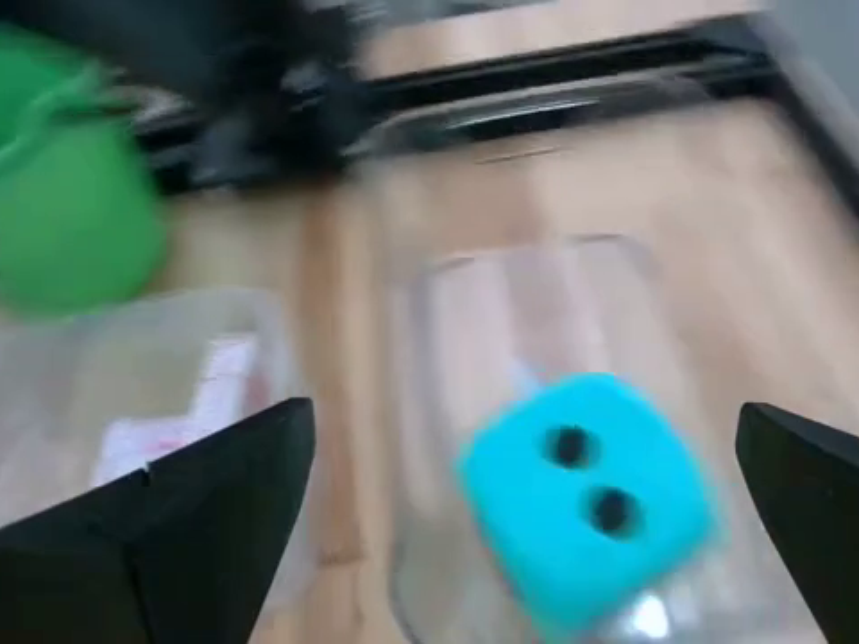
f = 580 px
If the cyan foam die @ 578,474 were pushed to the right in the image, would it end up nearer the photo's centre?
no
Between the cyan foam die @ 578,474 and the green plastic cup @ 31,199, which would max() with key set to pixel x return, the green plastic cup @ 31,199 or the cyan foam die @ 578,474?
the cyan foam die
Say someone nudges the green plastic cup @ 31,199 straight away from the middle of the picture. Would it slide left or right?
left
